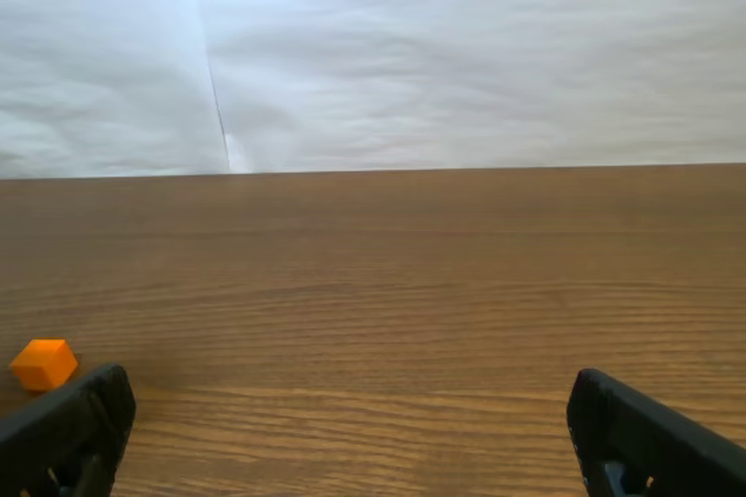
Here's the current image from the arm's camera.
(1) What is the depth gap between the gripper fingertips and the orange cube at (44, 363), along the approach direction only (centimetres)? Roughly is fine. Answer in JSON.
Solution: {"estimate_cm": 17}
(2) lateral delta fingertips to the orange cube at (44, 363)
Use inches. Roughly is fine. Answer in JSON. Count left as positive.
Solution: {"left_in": 9}
